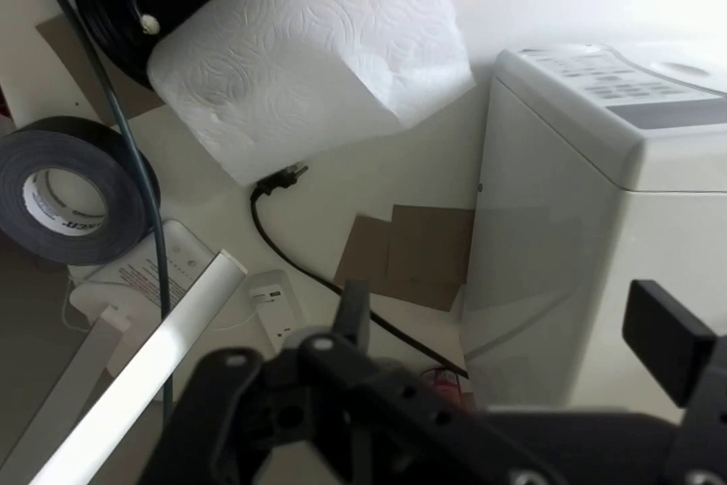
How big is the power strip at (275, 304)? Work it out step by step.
Actual span ≈ 8.8 cm
Edge pixels: (262, 272), (288, 333)
Span in pixels = sqrt((288 - 262)^2 + (333 - 272)^2) = 66 px
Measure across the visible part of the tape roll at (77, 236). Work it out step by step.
Actual span ≈ 15.6 cm
Edge pixels: (34, 122), (92, 264)
Span in pixels = sqrt((92 - 34)^2 + (264 - 122)^2) = 153 px
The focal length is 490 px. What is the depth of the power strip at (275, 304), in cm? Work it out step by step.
Depth = focal length * actual span / span in pixels = 490 * 8.8 / 66 = 65.3 cm
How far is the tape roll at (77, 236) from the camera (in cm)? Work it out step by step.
Depth = focal length * actual span / span in pixels = 490 * 15.6 / 153 = 50.0 cm
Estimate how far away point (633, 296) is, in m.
0.15
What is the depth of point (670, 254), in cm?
26.9
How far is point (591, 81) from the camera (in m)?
0.35
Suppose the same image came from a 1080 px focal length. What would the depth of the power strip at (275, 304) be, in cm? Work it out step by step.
Depth = focal length * actual span / span in pixels = 1080 * 8.8 / 66 = 144.0 cm
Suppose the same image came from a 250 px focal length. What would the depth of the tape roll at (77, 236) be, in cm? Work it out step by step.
Depth = focal length * actual span / span in pixels = 250 * 15.6 / 153 = 25.5 cm
